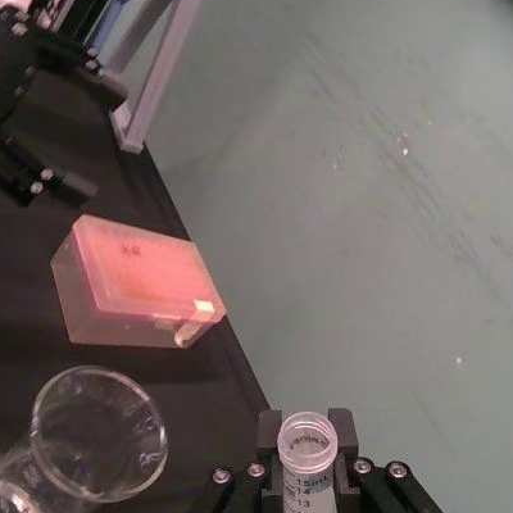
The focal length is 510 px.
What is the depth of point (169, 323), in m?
0.397
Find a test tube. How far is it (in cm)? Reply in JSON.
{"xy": [305, 443], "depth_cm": 14.5}
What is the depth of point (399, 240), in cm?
80.3
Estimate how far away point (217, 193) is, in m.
1.082
